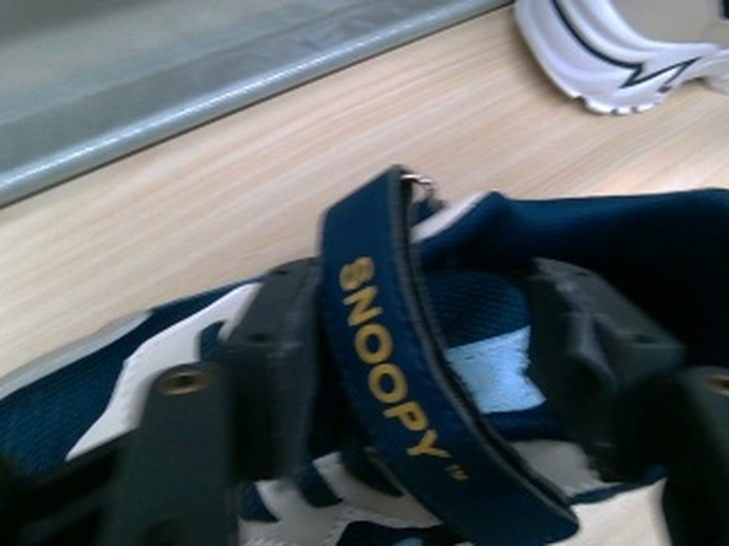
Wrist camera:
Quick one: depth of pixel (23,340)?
approx. 16.5 centimetres
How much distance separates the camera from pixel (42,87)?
approx. 19.4 centimetres
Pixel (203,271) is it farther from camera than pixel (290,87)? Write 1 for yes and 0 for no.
0
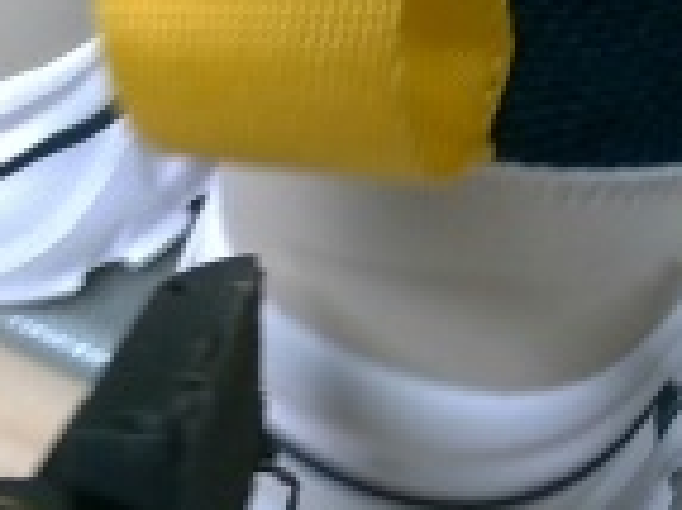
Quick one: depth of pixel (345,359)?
approx. 11.7 centimetres
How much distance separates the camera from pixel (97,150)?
approx. 15.9 centimetres
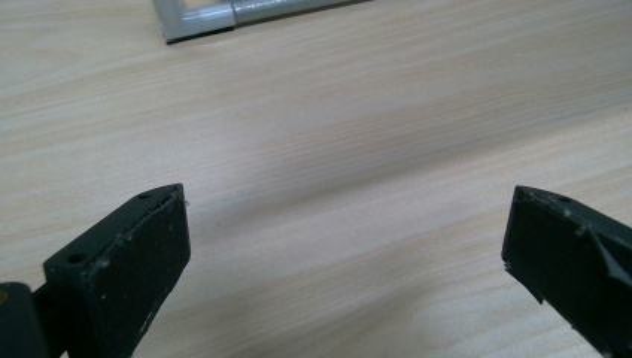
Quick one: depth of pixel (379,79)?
approx. 16.3 centimetres
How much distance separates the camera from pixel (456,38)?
approx. 17.8 centimetres
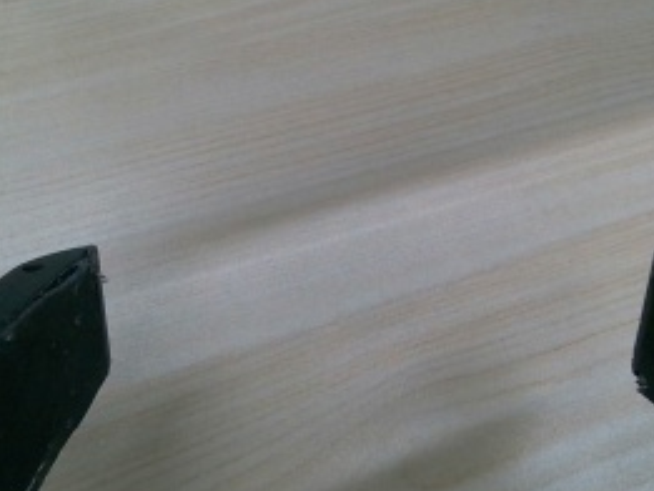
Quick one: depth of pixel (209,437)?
approx. 11.1 centimetres
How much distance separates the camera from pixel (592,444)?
approx. 11.7 centimetres
